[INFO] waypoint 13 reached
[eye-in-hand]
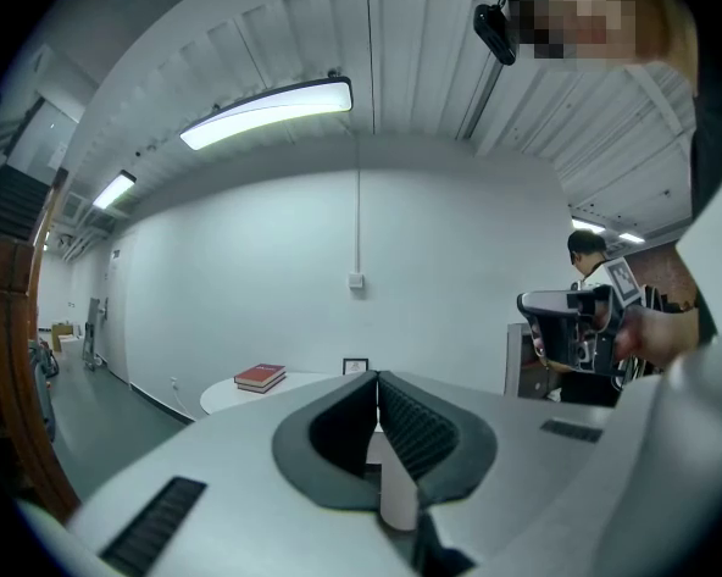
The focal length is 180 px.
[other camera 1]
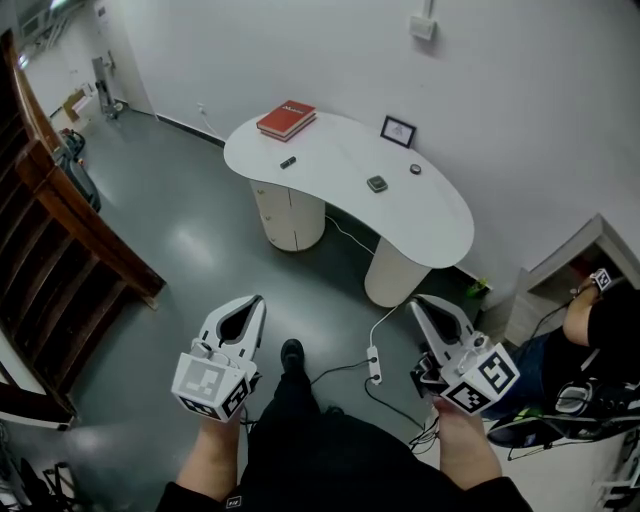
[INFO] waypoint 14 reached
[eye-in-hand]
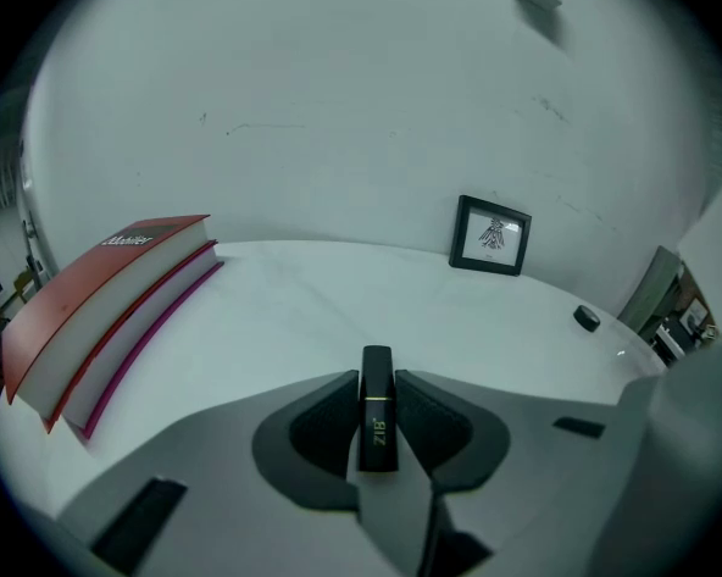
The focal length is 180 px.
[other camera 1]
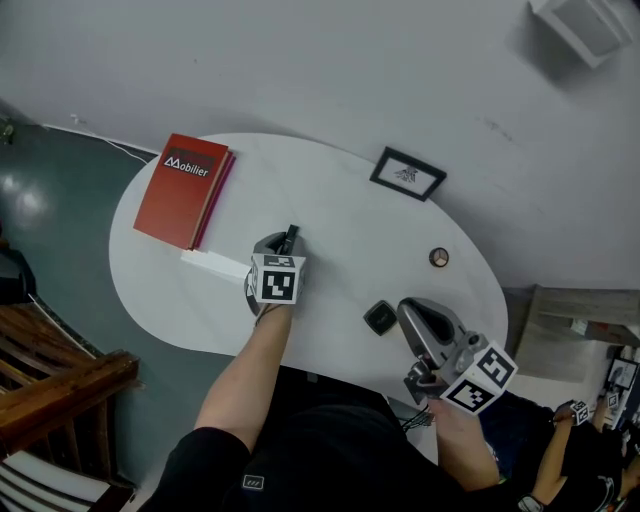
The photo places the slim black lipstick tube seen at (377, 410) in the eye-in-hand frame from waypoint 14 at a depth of 0.103 meters.
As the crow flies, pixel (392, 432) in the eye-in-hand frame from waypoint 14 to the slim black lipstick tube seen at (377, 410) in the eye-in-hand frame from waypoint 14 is 0.016 meters.
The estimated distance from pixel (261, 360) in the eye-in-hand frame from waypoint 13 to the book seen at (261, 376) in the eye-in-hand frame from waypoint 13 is 0.355 meters.
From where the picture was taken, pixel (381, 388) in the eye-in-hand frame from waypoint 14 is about 0.110 meters away.
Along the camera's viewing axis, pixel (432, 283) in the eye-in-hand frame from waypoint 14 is 0.234 meters out.
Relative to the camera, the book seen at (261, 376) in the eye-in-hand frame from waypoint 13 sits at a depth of 0.842 meters.
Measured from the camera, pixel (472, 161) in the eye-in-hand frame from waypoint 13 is 1.186 meters away.
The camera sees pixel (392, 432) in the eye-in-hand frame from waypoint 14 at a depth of 0.095 meters.
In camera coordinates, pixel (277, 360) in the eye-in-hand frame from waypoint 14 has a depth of 0.132 meters.
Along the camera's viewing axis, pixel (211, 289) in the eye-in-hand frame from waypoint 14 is 0.184 meters out.
